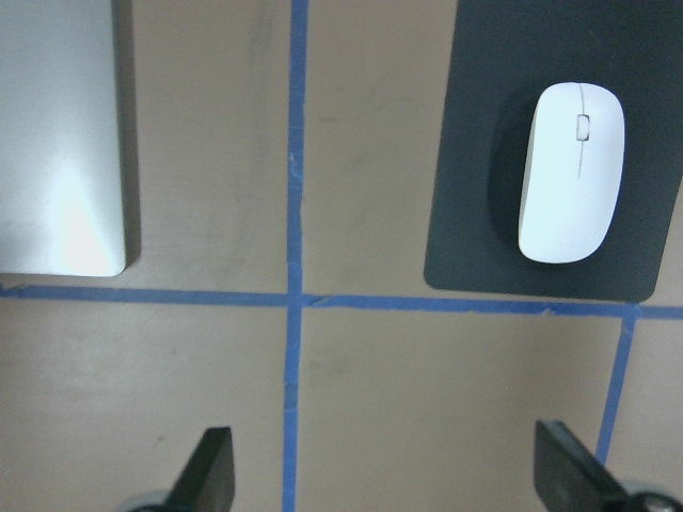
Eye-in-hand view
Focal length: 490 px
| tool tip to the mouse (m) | 0.22 |
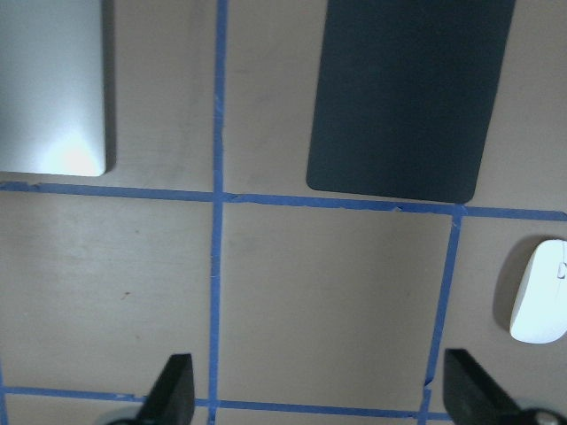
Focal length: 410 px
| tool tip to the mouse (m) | 0.36 |
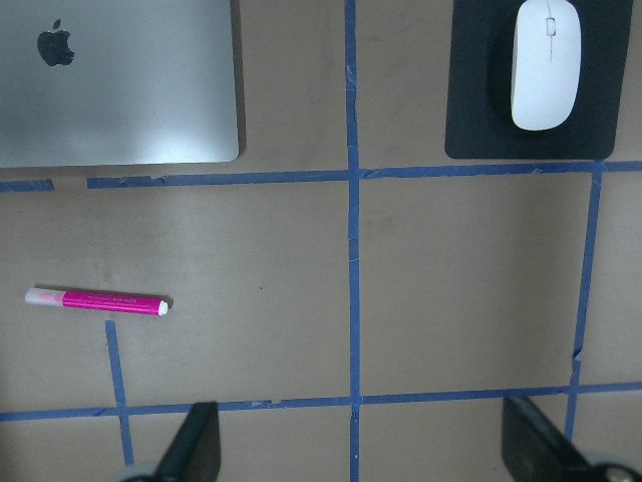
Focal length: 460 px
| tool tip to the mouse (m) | 0.38 |
